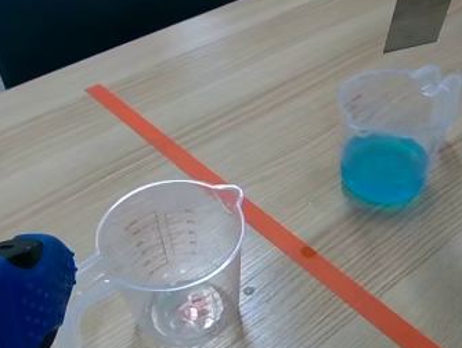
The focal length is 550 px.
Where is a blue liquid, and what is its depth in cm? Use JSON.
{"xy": [385, 168], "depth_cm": 44.5}
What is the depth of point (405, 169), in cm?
44.3
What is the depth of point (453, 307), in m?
0.394
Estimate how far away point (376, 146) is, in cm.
43.5
